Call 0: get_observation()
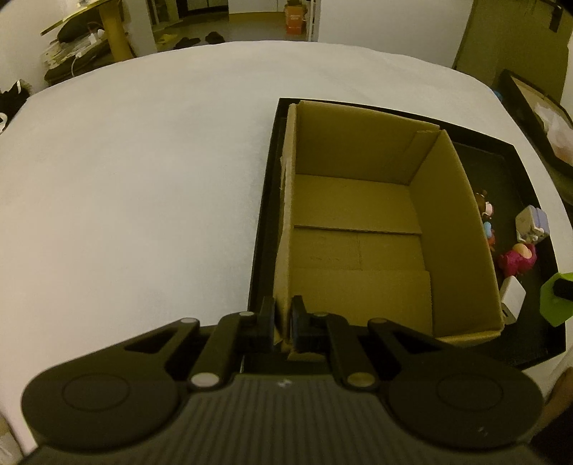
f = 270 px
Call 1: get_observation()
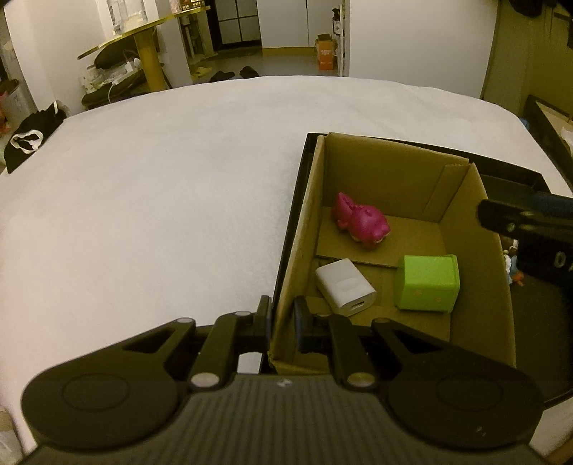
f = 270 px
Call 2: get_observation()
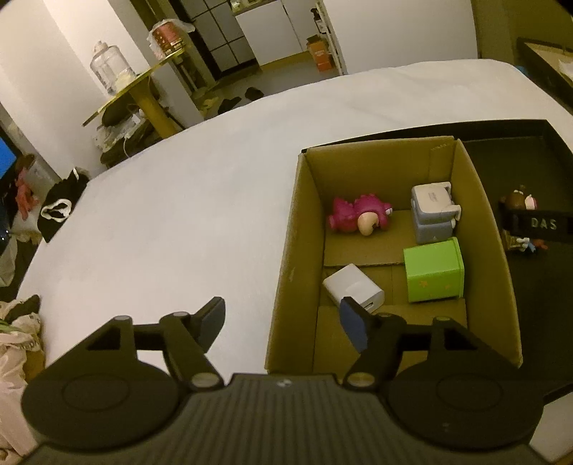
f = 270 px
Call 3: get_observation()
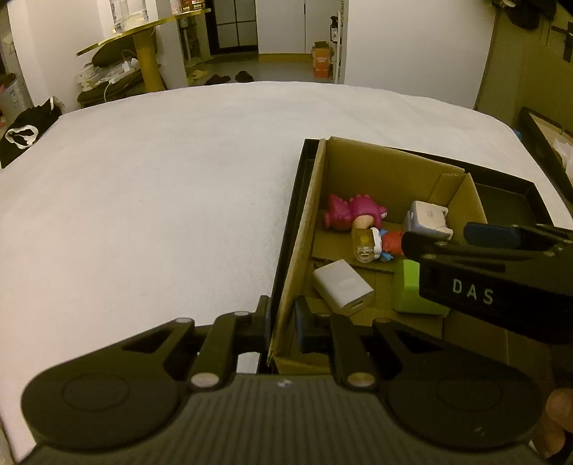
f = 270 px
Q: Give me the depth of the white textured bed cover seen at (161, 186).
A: 14.0 in
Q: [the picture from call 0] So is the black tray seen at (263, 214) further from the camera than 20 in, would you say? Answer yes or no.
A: No
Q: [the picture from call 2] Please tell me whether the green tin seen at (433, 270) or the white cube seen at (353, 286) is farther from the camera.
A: The white cube
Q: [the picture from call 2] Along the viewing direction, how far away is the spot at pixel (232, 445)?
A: 1.5 in
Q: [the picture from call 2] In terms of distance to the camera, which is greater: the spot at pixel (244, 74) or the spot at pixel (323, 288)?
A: The spot at pixel (244, 74)
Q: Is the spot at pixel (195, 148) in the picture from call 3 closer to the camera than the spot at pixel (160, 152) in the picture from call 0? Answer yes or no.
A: No
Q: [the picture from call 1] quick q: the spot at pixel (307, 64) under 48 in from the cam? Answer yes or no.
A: No
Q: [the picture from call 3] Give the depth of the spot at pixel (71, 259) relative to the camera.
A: 10.9 in
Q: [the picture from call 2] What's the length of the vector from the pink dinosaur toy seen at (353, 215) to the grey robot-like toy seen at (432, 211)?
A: 3.0 in
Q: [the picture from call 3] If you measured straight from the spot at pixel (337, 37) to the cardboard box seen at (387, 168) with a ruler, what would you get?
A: 64.4 in
